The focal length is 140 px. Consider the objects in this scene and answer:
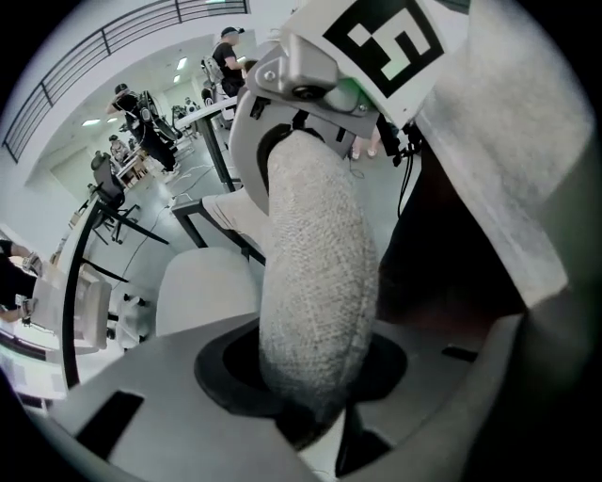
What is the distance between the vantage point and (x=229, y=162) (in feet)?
5.58
